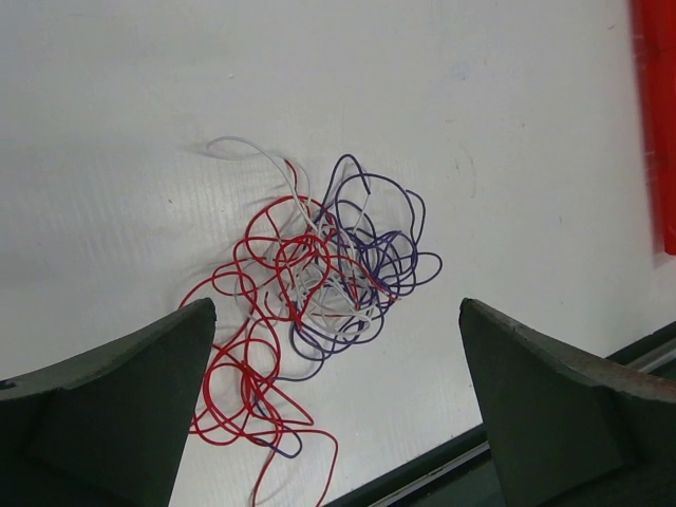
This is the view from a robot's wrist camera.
**Question:** How far off is the point at <286, 156> from whoever took this picture (m)?
**Answer:** 0.268 m

**Question:** distance camera the point at <394, 345>
(in m)
**Answer:** 0.322 m

**Question:** Checking: how far is the point at <527, 390> from my camera right now (m)?
**Answer:** 0.096 m

